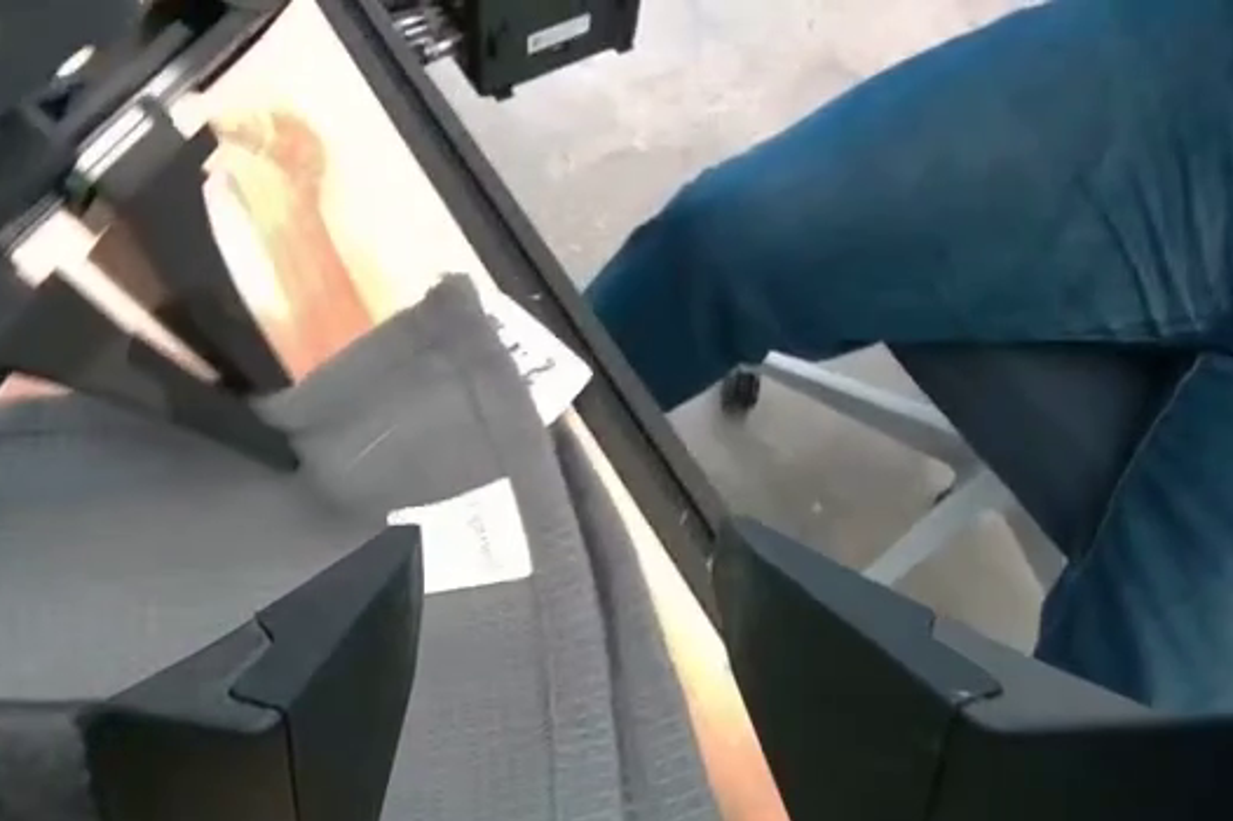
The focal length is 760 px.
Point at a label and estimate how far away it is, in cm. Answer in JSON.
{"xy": [465, 538], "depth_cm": 19.3}
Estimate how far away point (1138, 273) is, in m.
0.483
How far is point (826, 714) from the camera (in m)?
0.078
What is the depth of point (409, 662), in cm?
9.3
